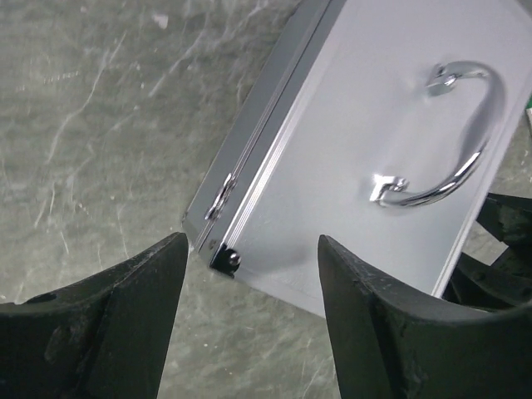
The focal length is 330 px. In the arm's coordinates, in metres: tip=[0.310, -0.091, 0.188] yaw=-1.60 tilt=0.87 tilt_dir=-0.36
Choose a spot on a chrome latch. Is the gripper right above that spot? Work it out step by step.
Chrome latch: pixel (214, 208)
Where the gripper would land: (252, 234)
Error right in the image ≈ -0.012 m
Error up in the image ≈ 0.012 m
Image right, in the arm's axes = (cos(yaw), sin(yaw)) = (cos(-1.60), sin(-1.60)) = (-0.029, -1.000)
Image up, in the arm's axes = (-sin(yaw), cos(yaw)) = (1.000, -0.029)
Move = error right × image right + error up × image up = -0.012 × (-0.029, -1.000) + 0.012 × (1.000, -0.029) = (0.012, 0.012) m
Goal = tip + move = (0.310, -0.091) + (0.012, 0.012) = (0.322, -0.079) m
Distance to move = √(0.012² + 0.012²) = 0.017 m
Lined up (within 0.02 m)? 0.017 < 0.02, so yes
